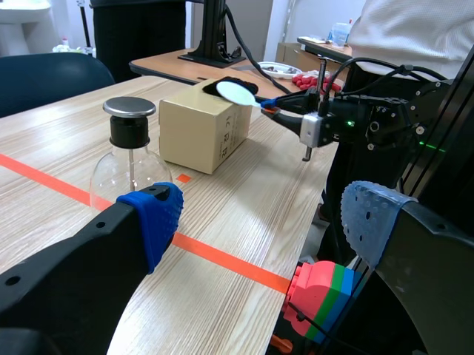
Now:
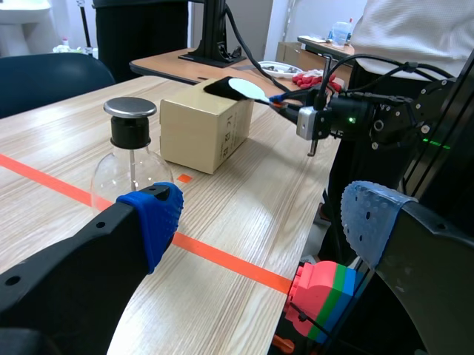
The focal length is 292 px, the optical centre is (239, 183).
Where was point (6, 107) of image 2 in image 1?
[5, 106]
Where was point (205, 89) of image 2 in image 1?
[204, 90]
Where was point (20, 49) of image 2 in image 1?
[20, 49]
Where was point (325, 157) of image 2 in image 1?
[324, 158]
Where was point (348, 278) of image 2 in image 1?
[346, 278]
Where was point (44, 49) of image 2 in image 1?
[44, 48]
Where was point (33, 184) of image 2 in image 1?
[32, 183]
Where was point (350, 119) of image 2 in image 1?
[349, 122]
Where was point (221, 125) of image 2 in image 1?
[220, 125]
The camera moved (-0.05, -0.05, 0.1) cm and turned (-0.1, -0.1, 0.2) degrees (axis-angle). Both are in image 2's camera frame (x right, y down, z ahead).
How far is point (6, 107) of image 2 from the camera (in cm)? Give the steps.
Same point in image 1: (5, 106)
Lens distortion: small
Without the rotation = (5, 106) rotated by (0.1, 0.1, -0.2) degrees = (5, 106)
Shift in x = 5 − 6 = -1 px, too small to triangulate
Depth by eye ≈ 57.5 cm
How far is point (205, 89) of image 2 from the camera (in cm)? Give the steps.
Same point in image 1: (204, 90)
Lens distortion: small
Without the rotation = (204, 90) rotated by (0.1, 0.1, -0.2) degrees = (204, 90)
Shift in x = 204 − 205 = -1 px, too small to triangulate
Depth by eye ≈ 49.7 cm
